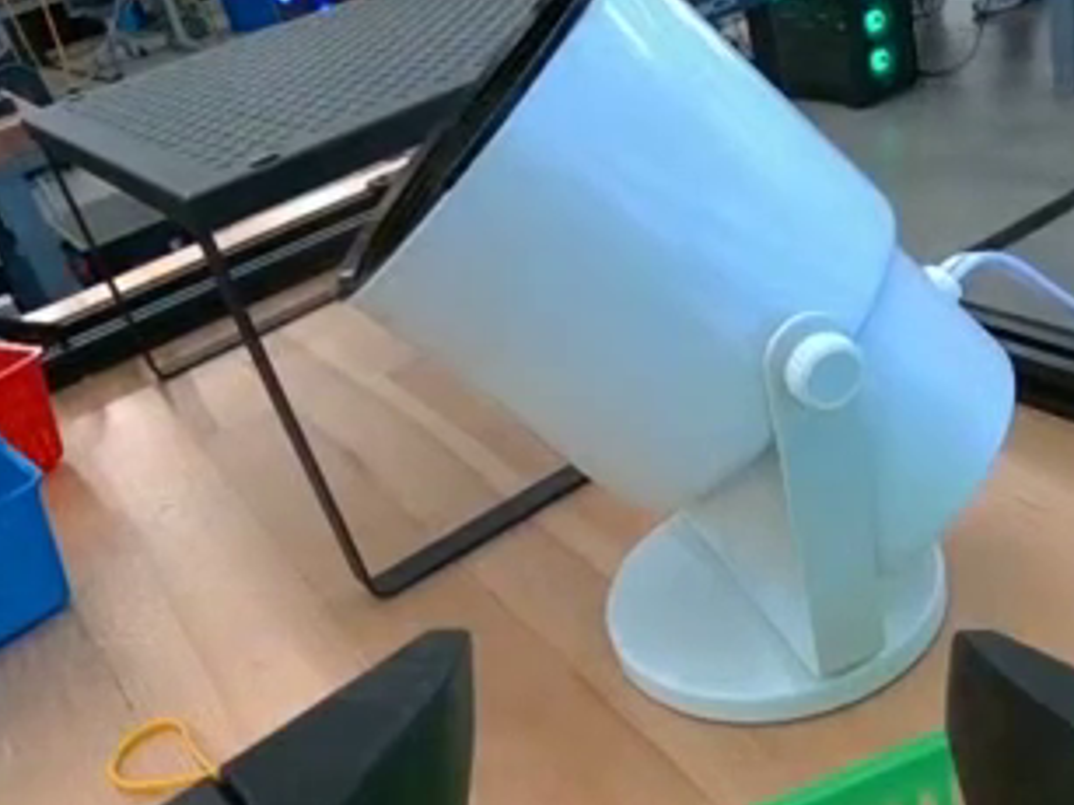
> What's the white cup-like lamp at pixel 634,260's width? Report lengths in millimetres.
98
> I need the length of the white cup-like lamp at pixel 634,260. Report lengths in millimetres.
196
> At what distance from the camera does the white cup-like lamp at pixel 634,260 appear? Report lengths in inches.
9
